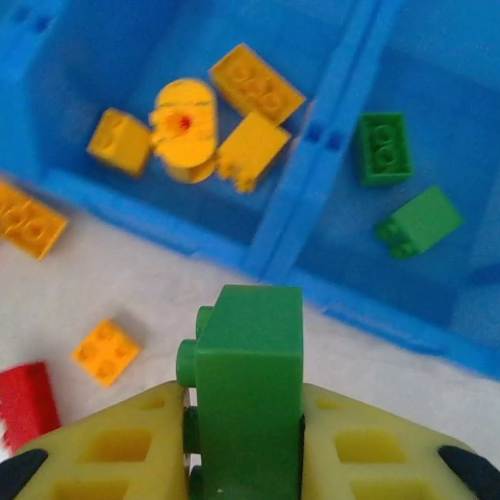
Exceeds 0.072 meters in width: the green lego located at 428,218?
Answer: No
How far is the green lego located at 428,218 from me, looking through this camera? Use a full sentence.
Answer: The green lego located at 428,218 has a depth from the camera of 27 centimeters.
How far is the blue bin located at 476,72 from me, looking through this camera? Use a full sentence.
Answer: The camera sees the blue bin located at 476,72 at a depth of 31 centimeters.
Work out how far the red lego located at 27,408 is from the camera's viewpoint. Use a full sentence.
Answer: The red lego located at 27,408 lies at roughly 24 centimeters from the camera.
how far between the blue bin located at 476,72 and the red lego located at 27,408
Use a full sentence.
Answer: The direct distance between the blue bin located at 476,72 and the red lego located at 27,408 works out to 39 centimeters.
